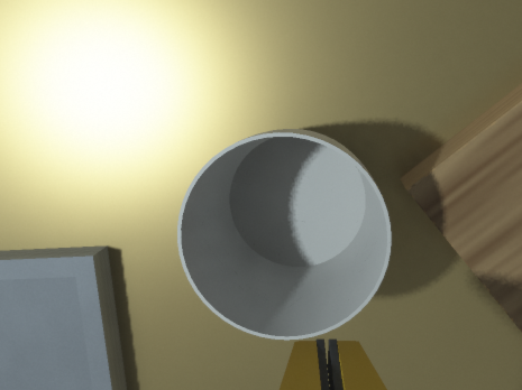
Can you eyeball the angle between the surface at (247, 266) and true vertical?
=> around 6°
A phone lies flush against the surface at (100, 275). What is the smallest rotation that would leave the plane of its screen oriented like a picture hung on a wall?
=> around 2°
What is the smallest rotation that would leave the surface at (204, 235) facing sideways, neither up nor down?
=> around 4°
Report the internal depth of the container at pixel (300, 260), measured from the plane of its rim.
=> around 5 cm
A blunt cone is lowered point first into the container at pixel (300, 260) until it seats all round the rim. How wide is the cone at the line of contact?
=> around 6 cm
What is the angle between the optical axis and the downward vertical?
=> around 14°
